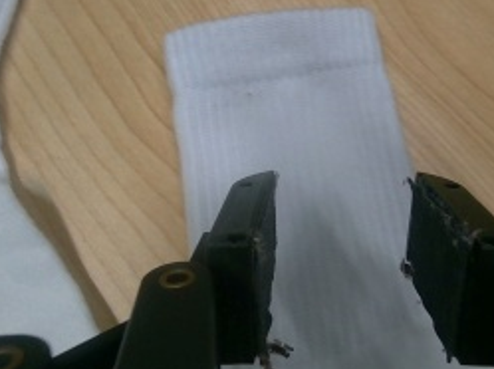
### real length of the ribbed cuff at [247, 48]? (in millimetres)
72

### Tell me how far into the scene the ribbed cuff at [247, 48] sits, measured from the camera. (in millimetres)
146

### What's the depth to the white ribbed sock at [282, 94]? (in millimetres)
142

